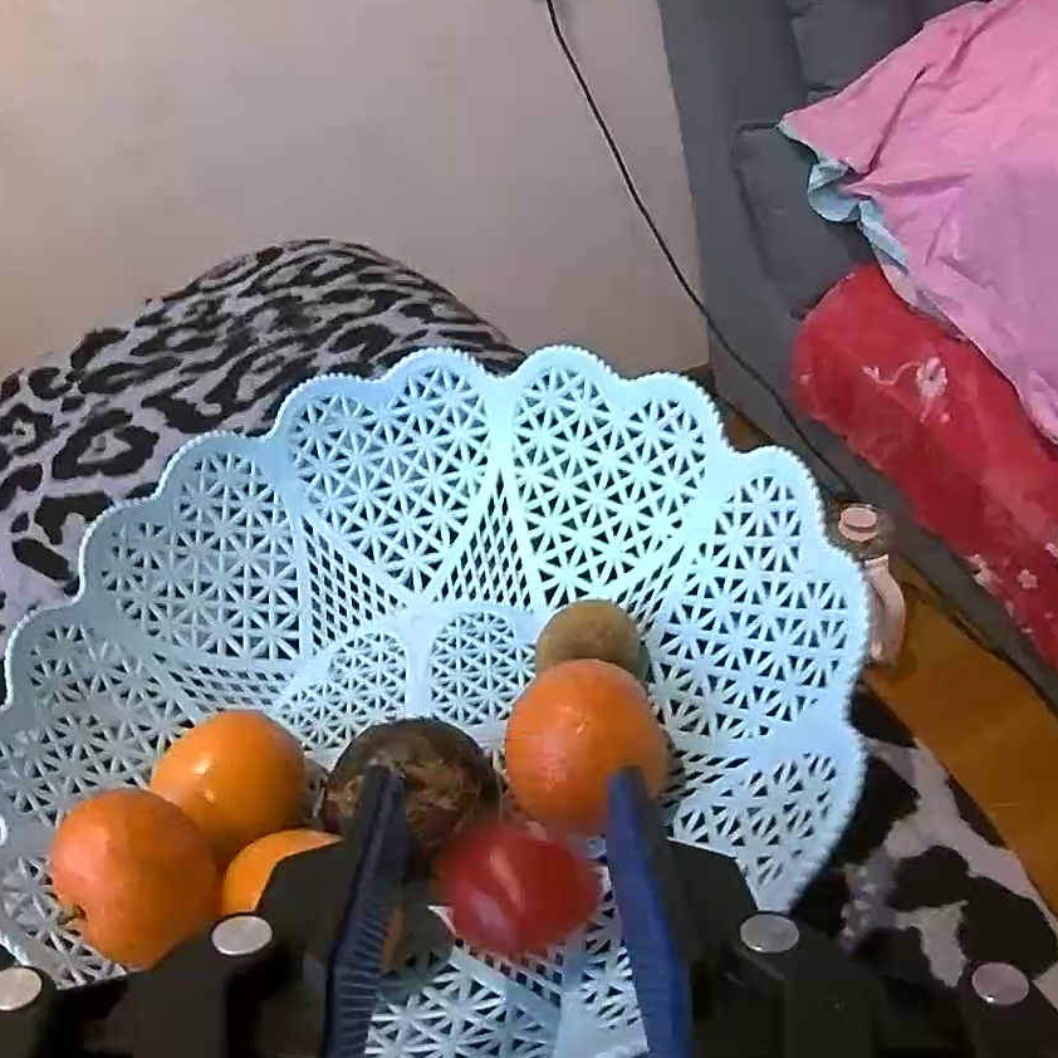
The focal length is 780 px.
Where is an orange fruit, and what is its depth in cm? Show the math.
Position in the image: (579, 724)
Endpoints: (509, 783), (652, 712)
Size in the image = sqrt((652 - 509)^2 + (783 - 712)^2) = 160 px
Real size: about 3.5 cm
Depth = focal length * real size / size in the image = 780 * 3.5 / 160 = 17.1 cm
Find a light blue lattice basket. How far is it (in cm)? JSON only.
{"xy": [342, 571], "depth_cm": 24.5}
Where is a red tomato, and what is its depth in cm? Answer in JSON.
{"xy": [517, 894], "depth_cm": 14.3}
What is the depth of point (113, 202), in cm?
96.1
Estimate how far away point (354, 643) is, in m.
0.235
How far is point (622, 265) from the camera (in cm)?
129.4
